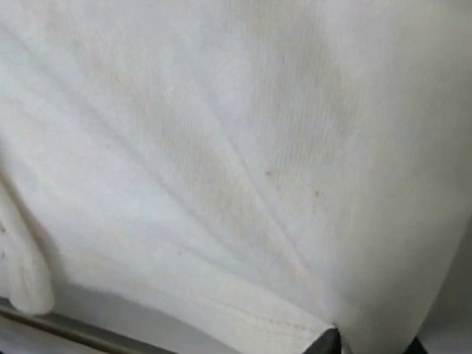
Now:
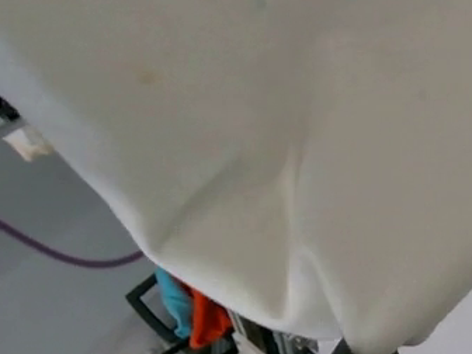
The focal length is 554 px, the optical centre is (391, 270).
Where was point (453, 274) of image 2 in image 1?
moved
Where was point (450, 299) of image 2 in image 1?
moved
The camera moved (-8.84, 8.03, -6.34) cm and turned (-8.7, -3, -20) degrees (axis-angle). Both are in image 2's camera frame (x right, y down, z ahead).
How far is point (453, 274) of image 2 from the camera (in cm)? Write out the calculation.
Match in image 1: it moved, so can't triangulate
Depth by eye ≈ 13.1 cm
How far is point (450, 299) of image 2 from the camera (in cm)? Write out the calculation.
Match in image 1: it moved, so can't triangulate
Depth by eye ≈ 13.5 cm
